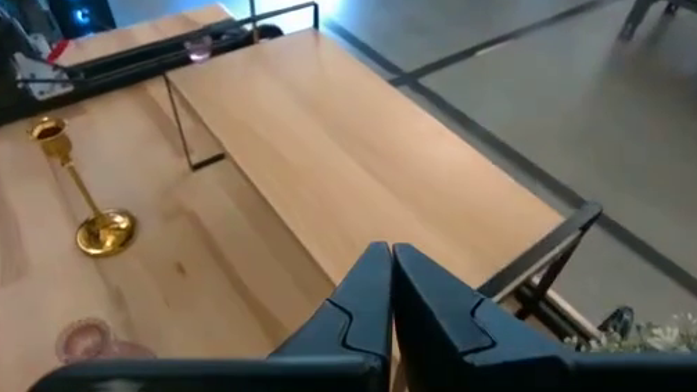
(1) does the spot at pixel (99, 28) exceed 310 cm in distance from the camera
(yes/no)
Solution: No
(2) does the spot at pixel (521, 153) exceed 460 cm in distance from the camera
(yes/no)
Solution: No
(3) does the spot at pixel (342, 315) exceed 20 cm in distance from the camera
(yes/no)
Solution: No
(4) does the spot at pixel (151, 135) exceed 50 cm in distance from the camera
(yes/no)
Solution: Yes
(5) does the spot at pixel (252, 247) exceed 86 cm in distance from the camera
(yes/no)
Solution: No
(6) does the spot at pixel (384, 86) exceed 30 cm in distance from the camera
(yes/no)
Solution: Yes
